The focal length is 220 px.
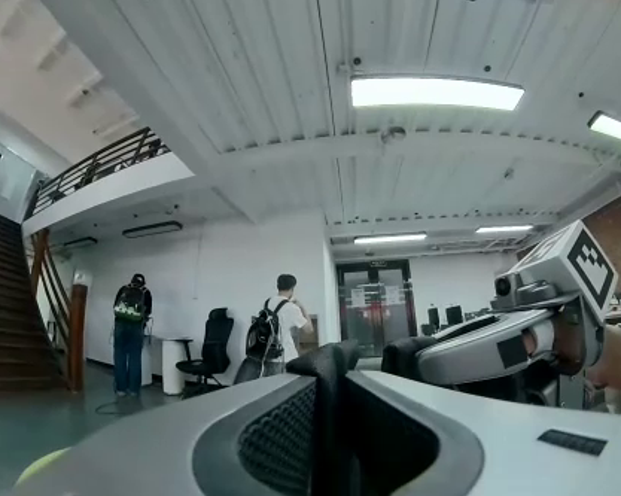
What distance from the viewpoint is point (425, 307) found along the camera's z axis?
4.17 meters

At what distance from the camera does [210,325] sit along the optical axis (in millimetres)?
2924

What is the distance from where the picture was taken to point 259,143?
2164mm

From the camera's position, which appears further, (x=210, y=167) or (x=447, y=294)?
(x=447, y=294)

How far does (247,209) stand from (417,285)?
11.835 ft

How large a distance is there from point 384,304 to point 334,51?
446.2 cm

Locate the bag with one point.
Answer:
(259, 334)

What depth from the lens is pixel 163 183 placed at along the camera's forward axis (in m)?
2.27

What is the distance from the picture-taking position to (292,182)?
2811 millimetres

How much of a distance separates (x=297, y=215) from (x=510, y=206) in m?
3.81

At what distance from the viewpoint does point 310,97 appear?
1.68 m

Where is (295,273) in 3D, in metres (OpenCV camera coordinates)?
(-0.206, 0.344, 3.045)

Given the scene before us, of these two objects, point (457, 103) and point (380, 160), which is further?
point (380, 160)

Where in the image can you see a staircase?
(2,312)

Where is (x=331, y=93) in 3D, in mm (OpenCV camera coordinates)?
(142, -1261, 1626)

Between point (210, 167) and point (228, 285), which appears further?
point (228, 285)

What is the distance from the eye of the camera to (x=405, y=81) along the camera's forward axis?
108.1cm

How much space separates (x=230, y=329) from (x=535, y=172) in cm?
474.6

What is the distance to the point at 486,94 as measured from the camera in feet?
3.40
